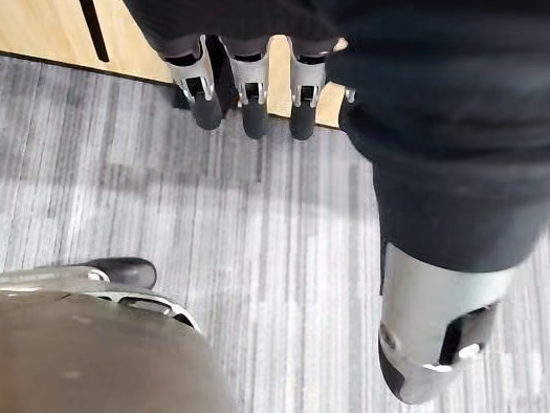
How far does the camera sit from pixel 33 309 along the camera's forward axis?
14.7cm

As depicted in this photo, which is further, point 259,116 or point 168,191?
point 168,191

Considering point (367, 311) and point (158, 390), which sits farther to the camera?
point (367, 311)

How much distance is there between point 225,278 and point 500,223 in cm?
57.3

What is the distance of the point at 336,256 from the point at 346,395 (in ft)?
0.944

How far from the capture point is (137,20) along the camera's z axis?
8.7 cm

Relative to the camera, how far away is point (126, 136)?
0.590 metres

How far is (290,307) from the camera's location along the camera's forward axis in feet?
2.077

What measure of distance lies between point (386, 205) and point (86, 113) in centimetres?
64.2

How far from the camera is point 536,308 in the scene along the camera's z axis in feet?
2.700

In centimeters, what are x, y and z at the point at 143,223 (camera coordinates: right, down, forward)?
(-23.5, 3.1, 57.3)

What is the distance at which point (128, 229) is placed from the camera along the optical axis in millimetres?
567

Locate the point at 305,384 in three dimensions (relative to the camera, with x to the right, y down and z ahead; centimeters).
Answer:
(6.1, 35.6, 62.5)

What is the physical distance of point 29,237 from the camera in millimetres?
531

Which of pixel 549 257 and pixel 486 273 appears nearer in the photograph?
pixel 486 273

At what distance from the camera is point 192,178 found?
23.97 inches

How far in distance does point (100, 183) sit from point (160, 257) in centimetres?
16.5
